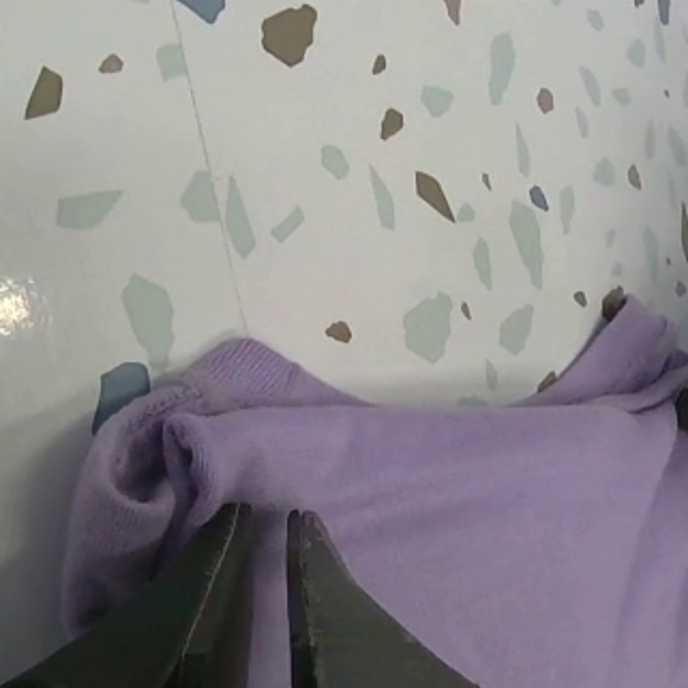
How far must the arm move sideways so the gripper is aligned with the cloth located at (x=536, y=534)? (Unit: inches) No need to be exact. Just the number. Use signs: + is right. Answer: 3
